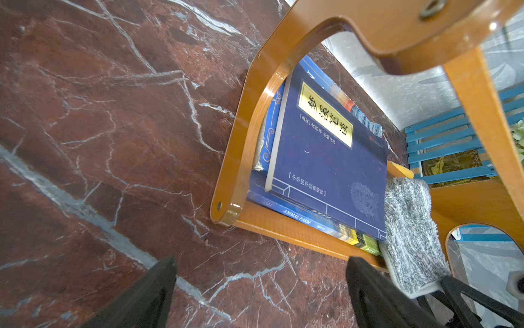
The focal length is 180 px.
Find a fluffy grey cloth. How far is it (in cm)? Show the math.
Position in the image: (412, 251)
Edges: (379, 244), (436, 229)
Size in the image = √((436 - 379)² + (244 - 229)²) = 59 px
True size ≈ 7.8 cm
Distance from the camera = focal length × true size / size in the image = 180 × 7.8 / 59 = 23.8 cm
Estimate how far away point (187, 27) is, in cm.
19.3
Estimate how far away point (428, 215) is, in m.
0.242
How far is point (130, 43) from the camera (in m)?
0.154
